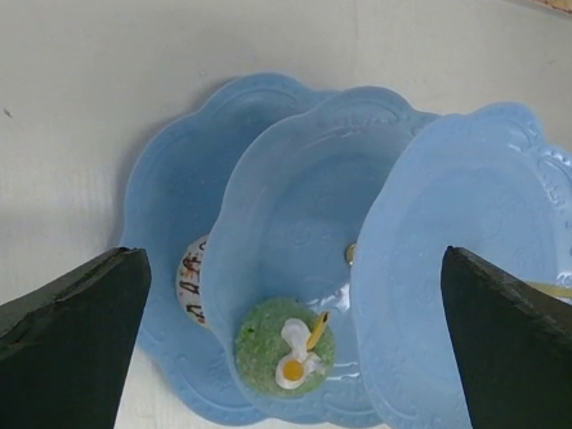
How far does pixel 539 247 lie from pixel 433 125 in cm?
9.2

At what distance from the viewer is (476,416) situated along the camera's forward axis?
123 mm

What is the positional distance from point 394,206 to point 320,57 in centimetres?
25.8

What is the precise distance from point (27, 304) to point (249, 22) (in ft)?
1.17

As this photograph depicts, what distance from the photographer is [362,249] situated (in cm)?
21.1

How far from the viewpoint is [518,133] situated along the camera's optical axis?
0.798 feet

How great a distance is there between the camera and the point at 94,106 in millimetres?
369

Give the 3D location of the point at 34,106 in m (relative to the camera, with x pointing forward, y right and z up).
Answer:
(0.352, -0.159, 0.069)

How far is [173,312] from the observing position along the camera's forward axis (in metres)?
0.38

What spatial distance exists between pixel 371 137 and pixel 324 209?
0.164 ft

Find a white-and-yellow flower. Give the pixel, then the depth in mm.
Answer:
[293,370], 274 mm

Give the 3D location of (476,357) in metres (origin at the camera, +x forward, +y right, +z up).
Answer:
(0.122, 0.041, -0.031)

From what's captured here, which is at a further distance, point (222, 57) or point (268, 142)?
point (222, 57)

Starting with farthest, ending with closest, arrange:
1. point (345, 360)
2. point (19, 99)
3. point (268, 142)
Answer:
point (19, 99) → point (345, 360) → point (268, 142)

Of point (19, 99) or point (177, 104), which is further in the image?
point (177, 104)

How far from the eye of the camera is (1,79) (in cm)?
34.5

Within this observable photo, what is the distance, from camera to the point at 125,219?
366mm

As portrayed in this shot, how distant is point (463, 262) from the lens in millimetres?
132
